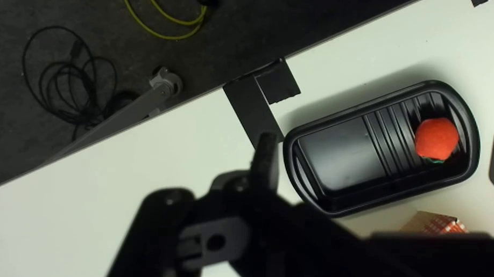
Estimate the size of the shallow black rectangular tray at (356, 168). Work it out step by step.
Physical size ≈ 26.3 cm
Edges: (293, 185), (474, 119)
Size in the image = sqrt((474 - 293)^2 + (185 - 119)^2) = 193 px
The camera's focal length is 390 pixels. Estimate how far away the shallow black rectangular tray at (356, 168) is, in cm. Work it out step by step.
Depth = focal length * physical size / size in the image = 390 * 26.3 / 193 = 53.1 cm
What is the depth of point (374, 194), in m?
0.564
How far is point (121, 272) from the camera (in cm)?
8.3
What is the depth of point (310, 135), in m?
0.565
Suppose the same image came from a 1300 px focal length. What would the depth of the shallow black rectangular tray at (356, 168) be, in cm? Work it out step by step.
Depth = focal length * physical size / size in the image = 1300 * 26.3 / 193 = 177.2 cm
